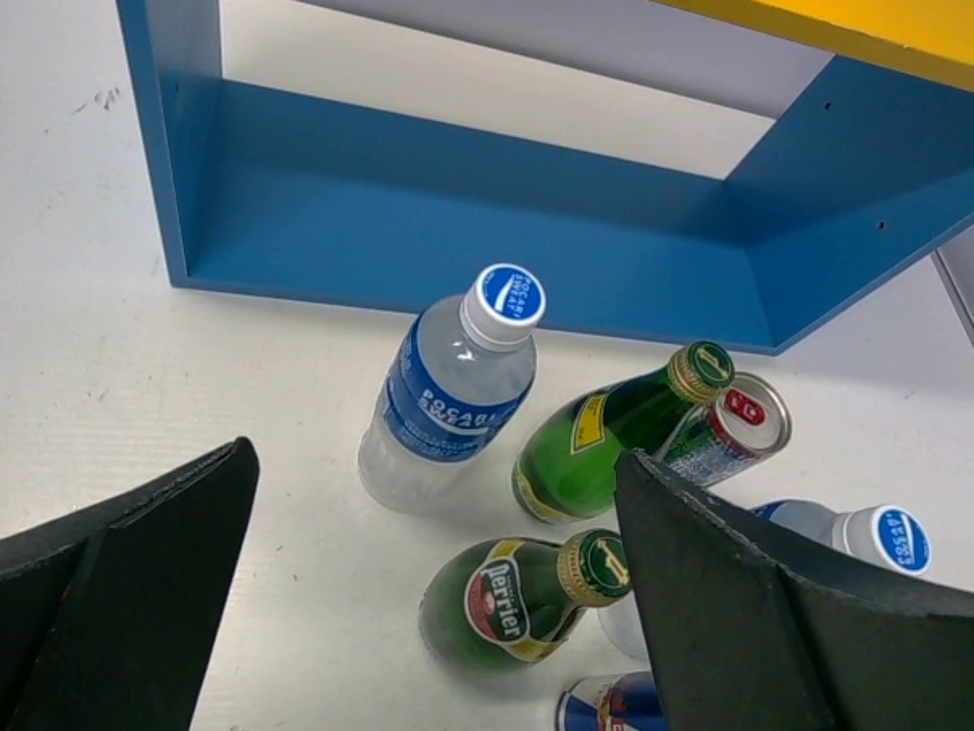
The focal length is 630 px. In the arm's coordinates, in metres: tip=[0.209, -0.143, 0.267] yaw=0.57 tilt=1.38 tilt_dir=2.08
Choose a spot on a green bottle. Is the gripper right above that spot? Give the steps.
Green bottle: at (563, 475)
Going straight down, the gripper lands at: (310, 614)
Gap right in the image: about 0.128 m
Gap up in the image: about 0.076 m
Image right, in the arm's axes = (cos(yaw), sin(yaw)) = (cos(0.57), sin(0.57)) = (0.842, 0.540)
Image up, in the arm's axes = (-sin(yaw), cos(yaw)) = (-0.540, 0.842)
Move = gap right * image right + gap up * image up = 0.128 * (0.842, 0.540) + 0.076 * (-0.540, 0.842) = (0.067, 0.133) m
Goal = tip + move = (0.209, -0.143) + (0.067, 0.133) = (0.276, -0.010) m
Distance to move = sqrt(0.067^2 + 0.133^2) = 0.149 m
Lined up (within 0.02 m)? 0.149 >= 0.02, so no
